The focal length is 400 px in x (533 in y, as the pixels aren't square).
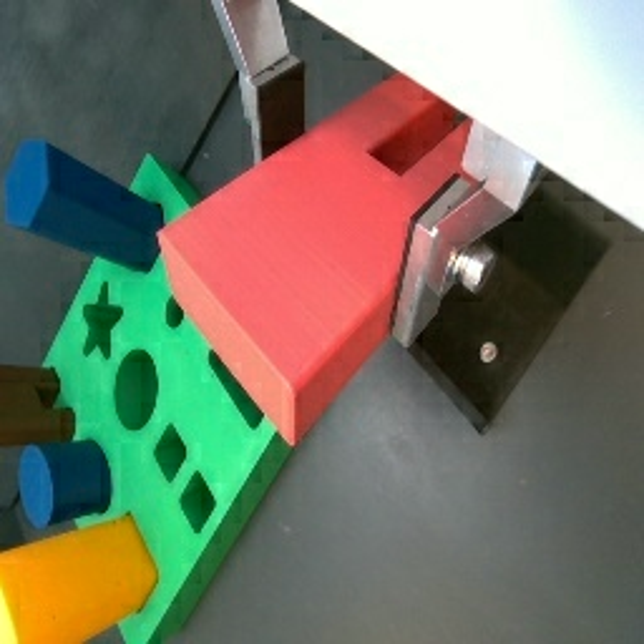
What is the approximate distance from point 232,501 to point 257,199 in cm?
19.7

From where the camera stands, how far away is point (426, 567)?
273mm

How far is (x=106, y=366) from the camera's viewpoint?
35.4cm

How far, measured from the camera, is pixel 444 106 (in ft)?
0.645

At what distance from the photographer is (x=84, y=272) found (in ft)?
1.328

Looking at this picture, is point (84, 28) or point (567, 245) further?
point (84, 28)

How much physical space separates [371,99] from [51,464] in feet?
0.992

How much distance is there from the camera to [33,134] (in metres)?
0.361

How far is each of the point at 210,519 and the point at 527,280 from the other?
0.840ft

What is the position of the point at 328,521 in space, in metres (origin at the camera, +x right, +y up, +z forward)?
(0.011, -0.115, 0.305)

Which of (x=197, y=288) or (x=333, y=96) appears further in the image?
(x=333, y=96)

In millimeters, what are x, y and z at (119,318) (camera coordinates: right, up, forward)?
(-187, 5, 376)

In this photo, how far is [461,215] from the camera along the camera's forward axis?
113mm

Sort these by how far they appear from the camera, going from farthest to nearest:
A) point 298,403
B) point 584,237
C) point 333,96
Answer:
1. point 333,96
2. point 584,237
3. point 298,403

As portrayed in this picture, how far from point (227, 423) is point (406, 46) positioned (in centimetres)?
25.0

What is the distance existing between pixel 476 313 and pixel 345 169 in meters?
0.156

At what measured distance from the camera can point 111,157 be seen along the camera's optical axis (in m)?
0.381

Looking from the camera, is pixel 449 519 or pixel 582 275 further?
pixel 449 519

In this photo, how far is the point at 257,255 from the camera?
0.130 metres

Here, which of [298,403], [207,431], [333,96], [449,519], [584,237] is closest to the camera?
[298,403]

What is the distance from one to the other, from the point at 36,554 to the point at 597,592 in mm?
349

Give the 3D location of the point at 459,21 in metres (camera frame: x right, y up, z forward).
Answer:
(0.025, 0.040, 0.068)

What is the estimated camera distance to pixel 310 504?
1.026 feet
